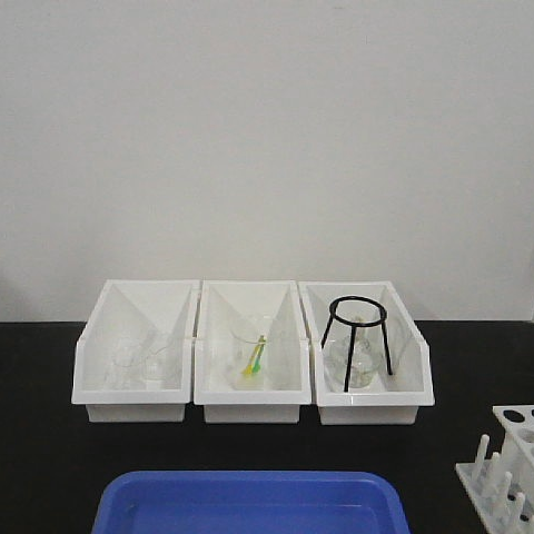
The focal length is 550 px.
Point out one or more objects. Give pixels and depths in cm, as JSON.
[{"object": "glass beaker with droppers", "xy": [253, 340], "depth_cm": 92.1}, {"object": "black metal tripod stand", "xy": [333, 309], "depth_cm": 89.8}, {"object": "round glass flask", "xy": [363, 373], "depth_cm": 83.9}, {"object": "clear glassware in left bin", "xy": [135, 365], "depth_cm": 85.8}]
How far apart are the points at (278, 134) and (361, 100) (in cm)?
13.6
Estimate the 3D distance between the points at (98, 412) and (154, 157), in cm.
39.9
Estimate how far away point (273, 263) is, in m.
0.957
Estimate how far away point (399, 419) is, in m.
0.756
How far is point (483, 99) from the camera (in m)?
0.847
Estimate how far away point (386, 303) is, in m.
0.876
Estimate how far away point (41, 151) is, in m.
0.880
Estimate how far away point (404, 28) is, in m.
0.807
